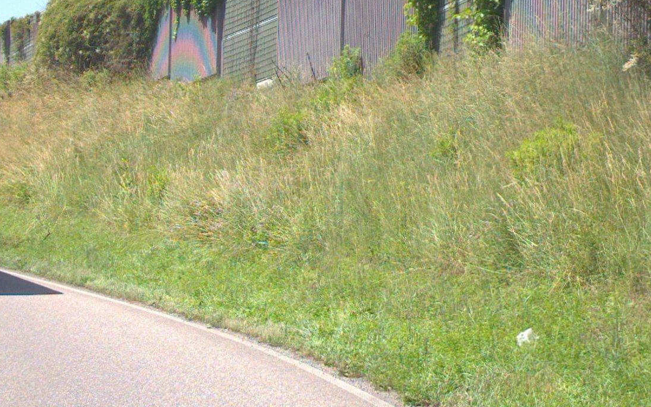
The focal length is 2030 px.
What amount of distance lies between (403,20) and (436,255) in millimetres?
19452

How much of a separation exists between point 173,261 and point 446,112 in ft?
20.5

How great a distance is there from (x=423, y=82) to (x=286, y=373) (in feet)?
65.0

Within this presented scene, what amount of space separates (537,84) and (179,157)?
17.6 meters

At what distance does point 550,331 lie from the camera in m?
17.9

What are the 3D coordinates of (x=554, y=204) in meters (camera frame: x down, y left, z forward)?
(0.01, -2.34, 20.81)

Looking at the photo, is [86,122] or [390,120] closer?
[390,120]

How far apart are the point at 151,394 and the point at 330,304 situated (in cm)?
888

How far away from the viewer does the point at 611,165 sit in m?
21.0

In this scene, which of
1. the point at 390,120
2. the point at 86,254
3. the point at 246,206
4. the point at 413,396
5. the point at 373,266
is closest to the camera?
the point at 413,396

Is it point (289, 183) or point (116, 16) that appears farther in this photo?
point (116, 16)

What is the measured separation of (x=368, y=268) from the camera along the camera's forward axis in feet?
86.2

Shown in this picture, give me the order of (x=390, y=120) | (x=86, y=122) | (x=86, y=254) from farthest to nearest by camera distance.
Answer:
(x=86, y=122) → (x=86, y=254) → (x=390, y=120)

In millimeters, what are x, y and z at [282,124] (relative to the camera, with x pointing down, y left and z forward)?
(-1611, 876, 41670)

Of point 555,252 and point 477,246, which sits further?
point 477,246

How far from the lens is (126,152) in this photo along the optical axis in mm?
49083

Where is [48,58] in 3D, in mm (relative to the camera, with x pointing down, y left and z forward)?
(-4966, 9521, 69622)

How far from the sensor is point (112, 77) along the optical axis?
206 feet

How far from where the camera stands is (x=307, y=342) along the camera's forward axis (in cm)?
2004

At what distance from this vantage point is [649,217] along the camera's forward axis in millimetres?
18527

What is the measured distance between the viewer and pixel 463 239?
23527mm

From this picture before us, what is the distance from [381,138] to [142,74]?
32.4 m

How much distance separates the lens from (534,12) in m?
36.0
